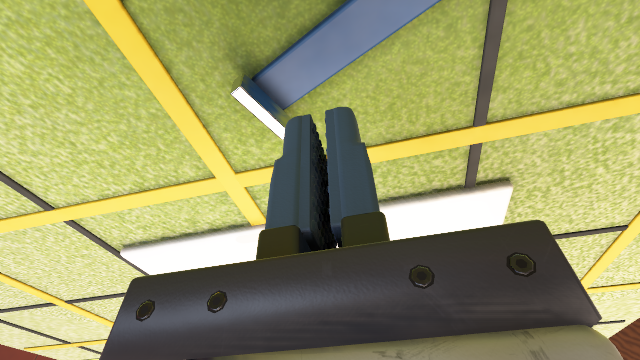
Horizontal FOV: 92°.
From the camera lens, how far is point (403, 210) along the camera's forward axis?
256 mm

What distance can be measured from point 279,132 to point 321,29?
0.06 metres

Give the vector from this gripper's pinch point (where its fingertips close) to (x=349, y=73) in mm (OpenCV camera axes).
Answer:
(13, -46, 45)

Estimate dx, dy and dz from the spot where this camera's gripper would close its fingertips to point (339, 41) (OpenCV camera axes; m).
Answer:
(0.006, -0.056, 0.026)

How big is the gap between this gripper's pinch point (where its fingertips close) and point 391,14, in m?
0.07

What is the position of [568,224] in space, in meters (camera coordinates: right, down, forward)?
(0.235, 0.042, 0.294)

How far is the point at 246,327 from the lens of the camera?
62 millimetres

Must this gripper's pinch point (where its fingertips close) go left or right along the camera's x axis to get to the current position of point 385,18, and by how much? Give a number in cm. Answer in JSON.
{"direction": "right", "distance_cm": 2.7}

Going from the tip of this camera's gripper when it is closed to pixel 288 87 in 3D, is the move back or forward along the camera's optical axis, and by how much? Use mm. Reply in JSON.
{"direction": "forward", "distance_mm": 44}

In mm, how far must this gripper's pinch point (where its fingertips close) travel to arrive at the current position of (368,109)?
75

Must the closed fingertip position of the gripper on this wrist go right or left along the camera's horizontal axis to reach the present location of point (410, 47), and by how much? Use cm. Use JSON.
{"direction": "right", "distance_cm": 4.4}

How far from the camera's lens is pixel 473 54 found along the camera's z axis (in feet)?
0.55

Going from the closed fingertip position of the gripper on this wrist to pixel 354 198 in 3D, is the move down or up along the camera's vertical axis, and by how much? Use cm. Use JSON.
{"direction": "down", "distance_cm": 1.9}

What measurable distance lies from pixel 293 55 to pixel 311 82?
1.8cm

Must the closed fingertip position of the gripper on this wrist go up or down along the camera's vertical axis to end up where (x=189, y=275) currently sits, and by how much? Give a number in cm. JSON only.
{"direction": "down", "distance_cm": 3.6}

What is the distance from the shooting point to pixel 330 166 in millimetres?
96

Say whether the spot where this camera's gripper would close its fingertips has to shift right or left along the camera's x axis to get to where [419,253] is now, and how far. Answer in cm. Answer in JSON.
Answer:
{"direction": "right", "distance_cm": 1.6}

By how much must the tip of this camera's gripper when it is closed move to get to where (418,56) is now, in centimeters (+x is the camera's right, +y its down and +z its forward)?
(5.0, -5.3, 3.8)

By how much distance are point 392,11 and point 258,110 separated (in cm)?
8.2

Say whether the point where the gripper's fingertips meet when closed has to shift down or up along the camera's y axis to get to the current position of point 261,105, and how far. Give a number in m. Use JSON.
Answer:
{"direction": "up", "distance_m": 0.026}
